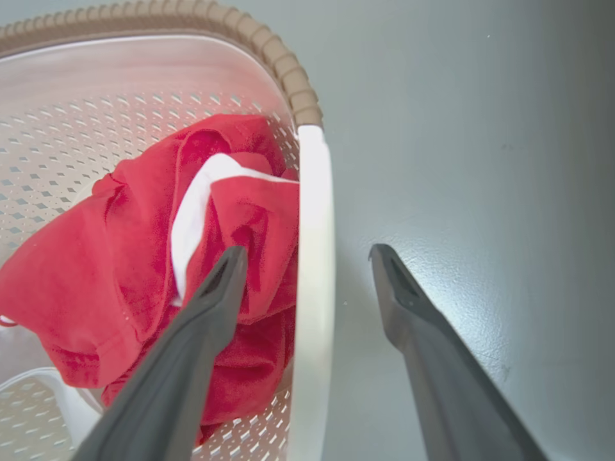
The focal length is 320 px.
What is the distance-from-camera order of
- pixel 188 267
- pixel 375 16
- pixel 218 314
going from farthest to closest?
pixel 375 16 > pixel 188 267 > pixel 218 314

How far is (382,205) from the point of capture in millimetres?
239

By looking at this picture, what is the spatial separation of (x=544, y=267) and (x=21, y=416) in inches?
13.68

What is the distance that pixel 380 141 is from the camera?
24.7cm

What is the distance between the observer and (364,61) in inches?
10.22

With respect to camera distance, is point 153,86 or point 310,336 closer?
point 310,336

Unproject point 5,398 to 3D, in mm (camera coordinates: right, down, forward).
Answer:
(-191, 107, 183)

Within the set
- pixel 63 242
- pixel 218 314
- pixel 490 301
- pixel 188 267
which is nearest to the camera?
pixel 218 314

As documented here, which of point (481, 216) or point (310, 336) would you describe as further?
point (481, 216)

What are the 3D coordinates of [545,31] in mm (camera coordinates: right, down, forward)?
(176, -148, 231)

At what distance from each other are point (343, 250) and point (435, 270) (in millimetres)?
66

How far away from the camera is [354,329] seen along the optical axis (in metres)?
0.23

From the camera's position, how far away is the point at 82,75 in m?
0.16

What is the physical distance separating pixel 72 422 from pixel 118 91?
0.648 feet

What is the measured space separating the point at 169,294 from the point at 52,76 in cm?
14.4

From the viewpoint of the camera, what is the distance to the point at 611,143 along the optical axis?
21.1 cm

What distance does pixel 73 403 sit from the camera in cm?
17.5

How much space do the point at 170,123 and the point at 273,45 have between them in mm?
106

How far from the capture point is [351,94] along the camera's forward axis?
0.26m

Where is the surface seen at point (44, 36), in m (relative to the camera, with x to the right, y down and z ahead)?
(-0.126, -0.093, 0.140)

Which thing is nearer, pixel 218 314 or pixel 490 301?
pixel 218 314

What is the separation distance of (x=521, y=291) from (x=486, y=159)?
0.308 feet

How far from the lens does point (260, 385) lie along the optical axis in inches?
6.77
